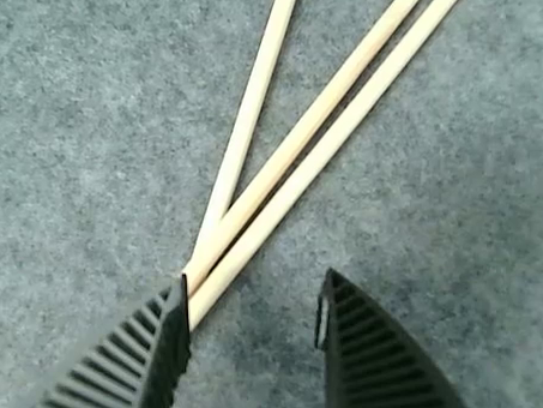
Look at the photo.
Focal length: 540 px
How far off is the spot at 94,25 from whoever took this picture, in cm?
16.4 cm.
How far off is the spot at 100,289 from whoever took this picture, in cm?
15.6 cm.
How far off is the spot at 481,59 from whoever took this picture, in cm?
16.7 cm.
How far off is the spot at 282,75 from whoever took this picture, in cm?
16.4 cm.
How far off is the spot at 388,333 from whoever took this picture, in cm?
10.5 cm.
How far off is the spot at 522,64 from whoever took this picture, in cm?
16.7 cm.
